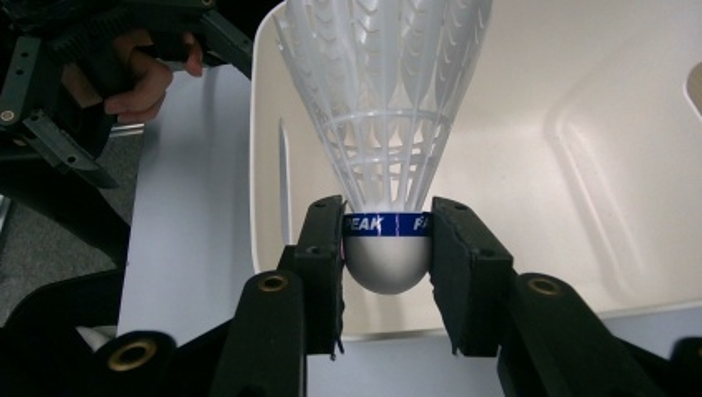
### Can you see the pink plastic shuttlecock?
no

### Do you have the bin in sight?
yes

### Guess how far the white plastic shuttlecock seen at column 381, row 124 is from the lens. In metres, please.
0.089

